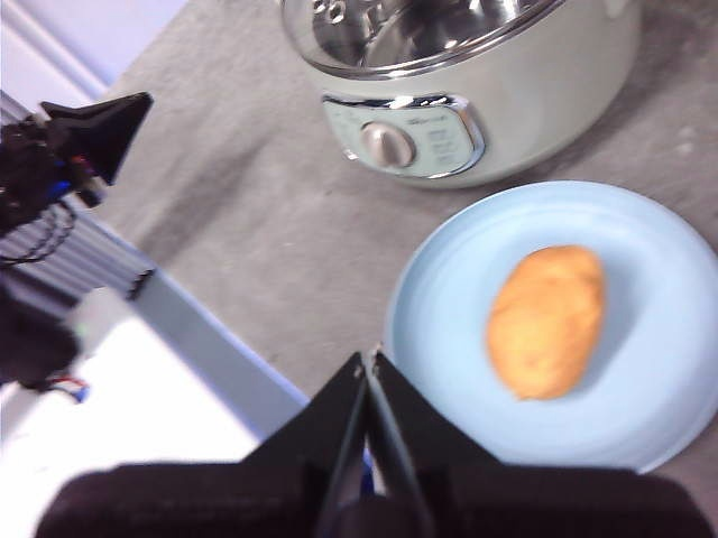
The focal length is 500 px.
Of the blue plate and the sage-green steamer, the more remote from the camera is the blue plate.
Along its longest axis, the orange-brown potato measures 9 centimetres.
